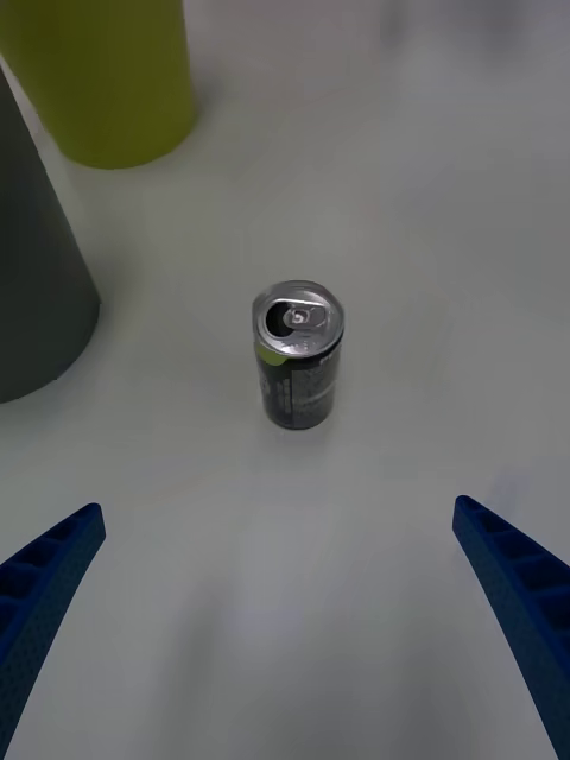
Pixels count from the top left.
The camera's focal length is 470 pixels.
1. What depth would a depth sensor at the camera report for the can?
About 0.250m.
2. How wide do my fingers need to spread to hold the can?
About 0.048m.
